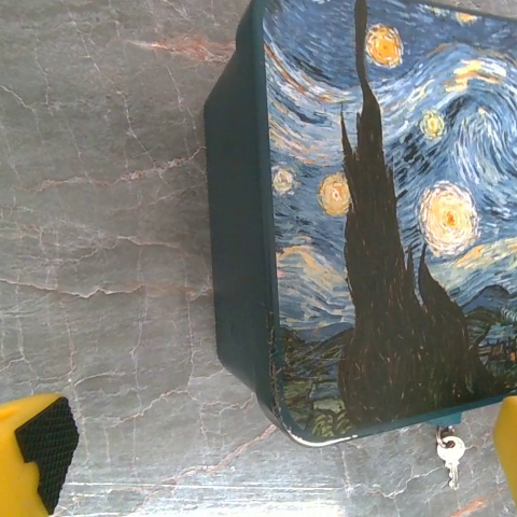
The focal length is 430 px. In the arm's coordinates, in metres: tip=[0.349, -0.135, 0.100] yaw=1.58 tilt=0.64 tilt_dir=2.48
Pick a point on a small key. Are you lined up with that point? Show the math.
Small key: at (446, 458)
Where the gripper would land, going straight down: (255, 395)
Gap right in the image ≈ 0.132 m
Gap up in the image ≈ -0.067 m
Image right, in the arm's axes = (cos(yaw), sin(yaw)) = (cos(1.58), sin(1.58)) = (-0.009, 1.000)
Image up, in the arm's axes = (-sin(yaw), cos(yaw)) = (-1.000, -0.009)
Move = gap right × image right + gap up × image up = 0.132 × (-0.009, 1.000) + (-0.067) × (-1.000, -0.009) = (0.066, 0.133) m
Target = tip + move = (0.349, -0.135) + (0.066, 0.133) = (0.415, -0.002) m
Length of the move = √(0.066² + 0.133²) = 0.148 m
Lined up (within 0.02 m)? 0.148 ≥ 0.02, so no
